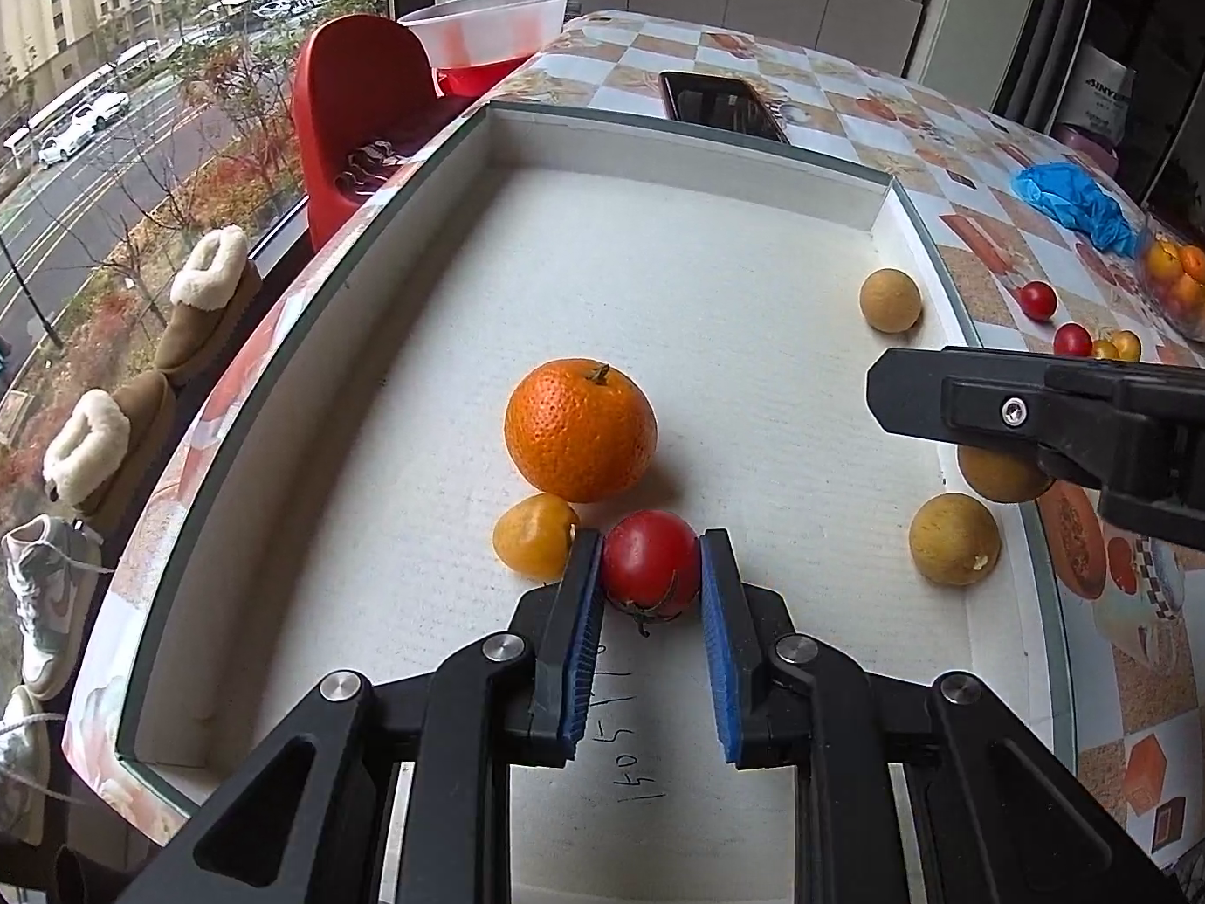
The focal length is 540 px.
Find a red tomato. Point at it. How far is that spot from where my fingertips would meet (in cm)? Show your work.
Where the fingertips would meet: pixel (652, 548), depth ≈ 13.1 cm
Red tomato: pixel (649, 563), depth ≈ 10.8 cm
Ahead = object depth - fingertip depth = 10.8 - 13.1 = -2.3 cm
Right of the fingertips ≈ -0.1 cm
Down from the fingertips ≈ -0.3 cm
Total distance = sqrt(ahead^2 + right^2 + down^2) = sqrt((-2.3)^2 + (-0.1)^2 + (-0.3)^2) = 2.3 cm
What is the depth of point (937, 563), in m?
0.128
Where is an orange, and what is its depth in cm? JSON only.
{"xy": [579, 428], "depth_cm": 11.8}
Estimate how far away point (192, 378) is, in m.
0.563
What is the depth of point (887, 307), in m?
0.191
